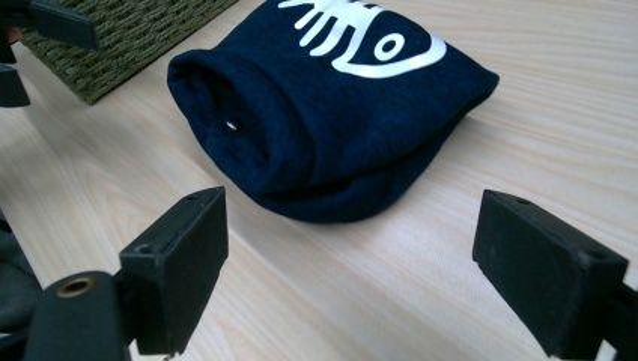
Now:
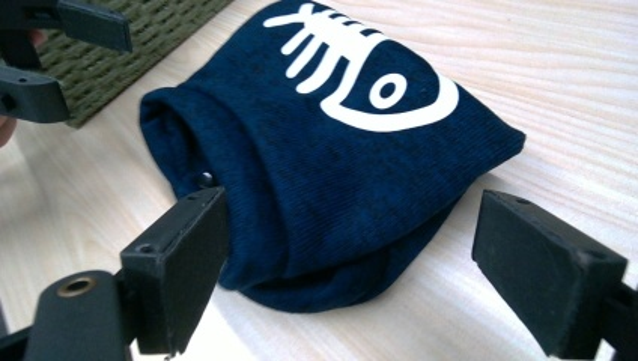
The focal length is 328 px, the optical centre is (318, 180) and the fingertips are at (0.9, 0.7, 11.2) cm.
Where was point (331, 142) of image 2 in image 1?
[343, 87]
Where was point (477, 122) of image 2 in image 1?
[462, 64]
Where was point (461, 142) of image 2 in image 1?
[450, 77]
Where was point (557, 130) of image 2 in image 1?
[523, 85]
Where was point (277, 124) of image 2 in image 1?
[298, 72]
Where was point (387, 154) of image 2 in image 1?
[390, 92]
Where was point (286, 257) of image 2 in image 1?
[313, 162]
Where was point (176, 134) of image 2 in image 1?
[202, 90]
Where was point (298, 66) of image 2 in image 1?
[310, 37]
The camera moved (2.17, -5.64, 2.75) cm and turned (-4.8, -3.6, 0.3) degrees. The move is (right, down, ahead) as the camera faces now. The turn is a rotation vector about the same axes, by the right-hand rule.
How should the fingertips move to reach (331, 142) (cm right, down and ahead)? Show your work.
Match in image 1: (343, 87)
Lens distortion: small
Without the rotation = (343, 87) rotated by (4.8, 3.6, -0.3) degrees = (364, 56)
Shift in y = 56 - 142 = -86 px
Pixels from centre = 56 - 180 = -124 px
Depth = (focal length · move down - pixels from centre · move ahead) / shift = (328 · (-5.64) - (-124) · 2.75) / (-86) = (-1849.92 - (-341)) / (-86) = -1508.92 / (-86) = 17.5 cm
Right of the camera = (x - centre x) · depth / focal length = (331 - 318) · 17.5 / 328 = 0.7 cm
Down from the camera = (y - centre y) · depth / focal length = (142 - 180) · 17.5 / 328 = -2.0 cm
From the fingertips = (right, down, depth) - fingertips = (0.7, -2.0, 17.5) - (0.9, 0.7, 11.2) = (-0.2, -2.7, 6.3) cm
Between the fingers? no
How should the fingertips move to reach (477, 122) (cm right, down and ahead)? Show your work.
Match in image 1: (462, 64)
Lens distortion: small
Without the rotation = (462, 64) rotated by (4.8, 3.6, -0.3) degrees = (492, 27)
Shift in y = 27 - 122 = -95 px
Pixels from centre = 27 - 180 = -153 px
Depth = (focal length · move down - pixels from centre · move ahead) / shift = (328 · (-5.64) - (-153) · 2.75) / (-95) = (-1849.92 - (-420.75)) / (-95) = -1429.17 / (-95) = 15.0 cm
Right of the camera = (x - centre x) · depth / focal length = (477 - 318) · 15.0 / 328 = 7.3 cm
Down from the camera = (y - centre y) · depth / focal length = (122 - 180) · 15.0 / 328 = -2.7 cm
From the fingertips = (right, down, depth) - fingertips = (7.3, -2.7, 15.0) - (0.9, 0.7, 11.2) = (6.4, -3.4, 3.8) cm
Between the fingers? no
